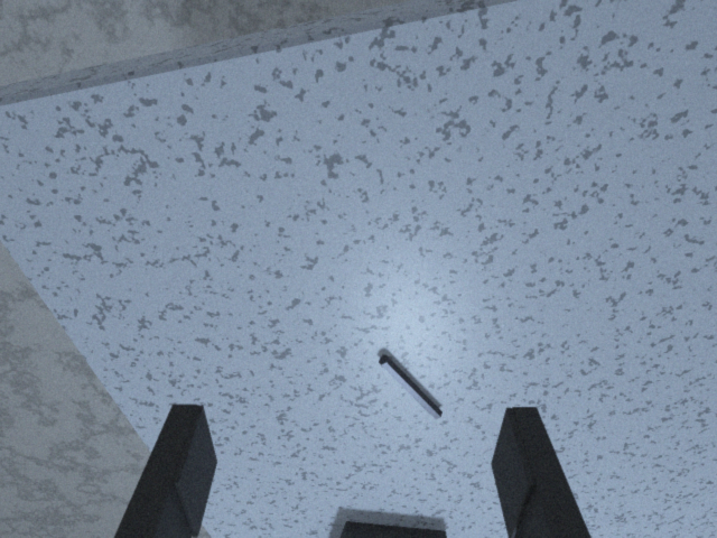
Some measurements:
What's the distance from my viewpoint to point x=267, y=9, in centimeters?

About 75.1 cm from the camera.

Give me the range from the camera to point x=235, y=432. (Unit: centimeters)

28.2 cm.

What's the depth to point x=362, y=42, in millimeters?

About 165 mm.

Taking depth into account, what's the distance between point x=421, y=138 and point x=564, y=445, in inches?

Somewhere around 8.3 in.

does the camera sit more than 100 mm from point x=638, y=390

Yes.

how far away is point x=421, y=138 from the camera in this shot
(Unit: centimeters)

It's roughly 18.4 cm from the lens.

